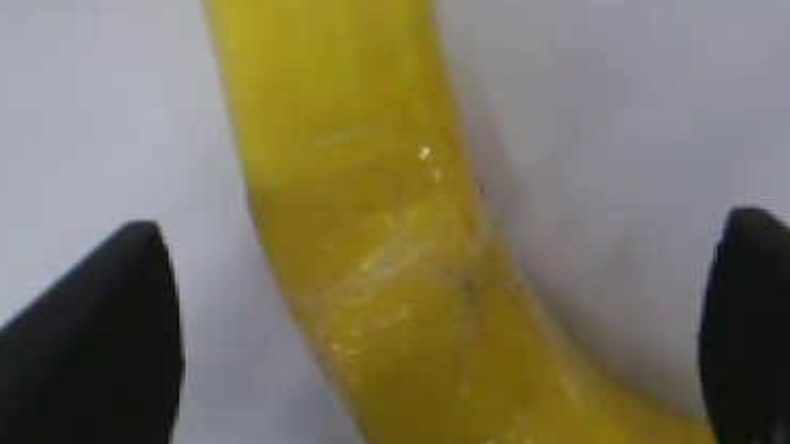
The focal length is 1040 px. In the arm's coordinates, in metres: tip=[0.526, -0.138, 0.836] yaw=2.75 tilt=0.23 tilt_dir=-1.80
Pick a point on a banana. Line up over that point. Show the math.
Banana: pixel (370, 193)
Going straight down, the gripper lands at: (449, 261)
Offset right in the image ≈ -0.010 m
Offset up in the image ≈ 0.009 m
Image right, in the arm's axes = (cos(yaw), sin(yaw)) = (cos(2.75), sin(2.75)) = (-0.924, 0.382)
Image up, in the arm's axes = (-sin(yaw), cos(yaw)) = (-0.382, -0.924)
Move = offset right * image right + offset up * image up = -0.010 * (-0.924, 0.382) + 0.009 * (-0.382, -0.924) = (0.006, -0.012) m
Target = tip + move = (0.526, -0.138) + (0.006, -0.012) = (0.532, -0.150) m
Length of the move = sqrt(0.006^2 + (-0.012)^2) = 0.013 m
Lined up before moving (within 0.02 m)? 0.013 < 0.02, so yes
